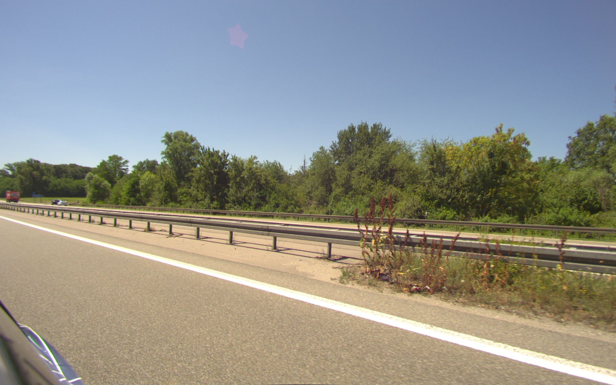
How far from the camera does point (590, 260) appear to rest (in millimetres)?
4506

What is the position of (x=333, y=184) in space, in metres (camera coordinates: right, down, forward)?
(5.66, -1.15, 59.43)

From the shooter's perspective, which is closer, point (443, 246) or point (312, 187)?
point (443, 246)

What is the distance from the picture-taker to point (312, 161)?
2708 inches

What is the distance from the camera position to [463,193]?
26925 mm

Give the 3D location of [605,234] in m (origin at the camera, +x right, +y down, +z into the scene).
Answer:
(20.35, 2.78, 21.54)

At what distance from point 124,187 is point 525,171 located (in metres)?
74.2

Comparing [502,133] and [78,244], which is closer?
[78,244]

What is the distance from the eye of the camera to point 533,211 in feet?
82.9

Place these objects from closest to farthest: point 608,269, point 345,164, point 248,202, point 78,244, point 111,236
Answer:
point 608,269
point 78,244
point 111,236
point 248,202
point 345,164

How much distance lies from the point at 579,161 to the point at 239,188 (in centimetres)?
5249

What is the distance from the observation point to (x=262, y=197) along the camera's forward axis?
1691 inches

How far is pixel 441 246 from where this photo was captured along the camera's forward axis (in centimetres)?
584

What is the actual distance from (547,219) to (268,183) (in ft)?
98.7

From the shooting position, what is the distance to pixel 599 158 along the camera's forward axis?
1841 inches

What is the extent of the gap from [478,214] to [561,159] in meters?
44.6

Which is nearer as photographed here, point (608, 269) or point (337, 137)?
point (608, 269)

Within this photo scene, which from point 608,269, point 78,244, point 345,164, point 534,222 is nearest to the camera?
point 608,269

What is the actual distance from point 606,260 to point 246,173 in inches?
1645

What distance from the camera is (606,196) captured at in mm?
36774

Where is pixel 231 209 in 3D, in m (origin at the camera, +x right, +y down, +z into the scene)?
(-10.11, 2.43, 45.24)

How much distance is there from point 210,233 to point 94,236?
4325mm

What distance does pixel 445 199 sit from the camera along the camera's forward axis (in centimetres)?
2829
